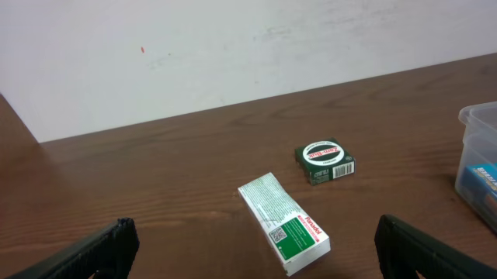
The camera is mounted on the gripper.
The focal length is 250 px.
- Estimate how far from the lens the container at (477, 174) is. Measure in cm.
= 24.3
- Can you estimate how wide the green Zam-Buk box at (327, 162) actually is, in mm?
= 64
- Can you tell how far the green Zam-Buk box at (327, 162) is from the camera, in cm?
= 33.5
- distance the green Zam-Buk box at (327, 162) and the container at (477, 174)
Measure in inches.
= 5.9
